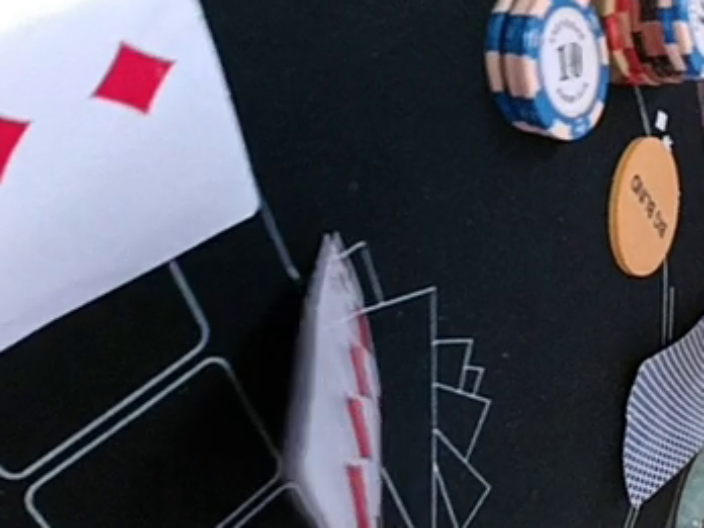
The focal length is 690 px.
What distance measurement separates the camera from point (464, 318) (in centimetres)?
16.9

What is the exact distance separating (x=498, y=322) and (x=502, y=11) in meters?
0.08

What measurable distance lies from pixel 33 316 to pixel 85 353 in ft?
0.04

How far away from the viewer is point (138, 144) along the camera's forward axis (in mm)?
107

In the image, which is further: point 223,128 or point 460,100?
point 460,100

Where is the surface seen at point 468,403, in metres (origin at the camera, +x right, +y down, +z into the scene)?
(0.030, 0.037, 0.176)

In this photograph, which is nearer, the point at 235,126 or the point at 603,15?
the point at 235,126

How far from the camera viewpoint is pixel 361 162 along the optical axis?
140 mm

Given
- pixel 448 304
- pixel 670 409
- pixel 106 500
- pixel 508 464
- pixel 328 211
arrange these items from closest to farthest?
pixel 106 500, pixel 328 211, pixel 448 304, pixel 508 464, pixel 670 409

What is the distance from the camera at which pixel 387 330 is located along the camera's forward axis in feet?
0.50

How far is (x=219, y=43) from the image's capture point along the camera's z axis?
0.12m

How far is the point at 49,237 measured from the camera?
0.10m

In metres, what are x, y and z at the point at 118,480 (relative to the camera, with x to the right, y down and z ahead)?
(-0.042, 0.040, 0.115)

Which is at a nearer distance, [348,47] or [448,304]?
[348,47]

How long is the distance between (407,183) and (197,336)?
5.8 centimetres

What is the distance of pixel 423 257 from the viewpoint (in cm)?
15.6

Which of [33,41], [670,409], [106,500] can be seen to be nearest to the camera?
[33,41]

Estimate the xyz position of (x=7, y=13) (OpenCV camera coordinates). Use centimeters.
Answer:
(-5.2, -3.6, 8.9)

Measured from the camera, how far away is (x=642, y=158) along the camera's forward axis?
0.699ft

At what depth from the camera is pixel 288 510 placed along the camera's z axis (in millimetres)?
142

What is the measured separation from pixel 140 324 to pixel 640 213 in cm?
16.9

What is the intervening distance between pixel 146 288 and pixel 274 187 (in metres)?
0.03

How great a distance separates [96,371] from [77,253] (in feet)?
0.07
